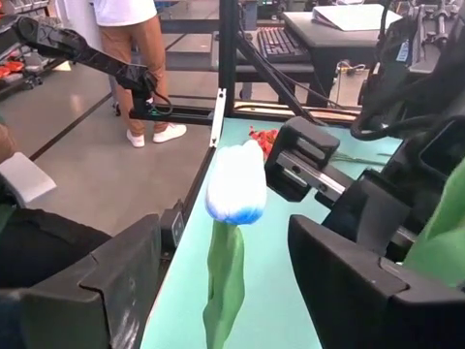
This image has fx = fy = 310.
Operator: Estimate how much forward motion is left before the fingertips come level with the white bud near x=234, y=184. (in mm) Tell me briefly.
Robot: Close to 31 mm.
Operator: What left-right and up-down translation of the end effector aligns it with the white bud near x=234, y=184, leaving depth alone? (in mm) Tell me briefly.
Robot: Translate 6 mm to the right and 4 mm up.
